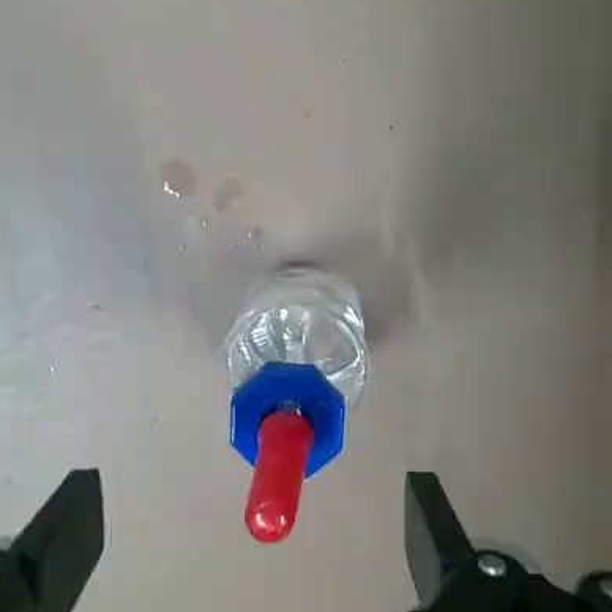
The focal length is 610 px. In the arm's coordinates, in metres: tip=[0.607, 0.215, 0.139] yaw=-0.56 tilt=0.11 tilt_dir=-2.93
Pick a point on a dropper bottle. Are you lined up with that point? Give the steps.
Dropper bottle: pixel (292, 380)
Where the gripper would land: (257, 486)
Offset right in the image ≈ 0.007 m
Offset up in the image ≈ 0.017 m
Image right, in the arm's axes = (cos(yaw), sin(yaw)) = (cos(-0.56), sin(-0.56)) = (0.847, -0.531)
Image up, in the arm's axes = (-sin(yaw), cos(yaw)) = (0.531, 0.847)
Move = offset right × image right + offset up × image up = 0.007 × (0.847, -0.531) + 0.017 × (0.531, 0.847) = (0.015, 0.011) m
Target = tip + move = (0.607, 0.215) + (0.015, 0.011) = (0.622, 0.226) m
Distance to move = √(0.015² + 0.011²) = 0.019 m
Lined up (within 0.02 m)? 0.019 < 0.02, so yes
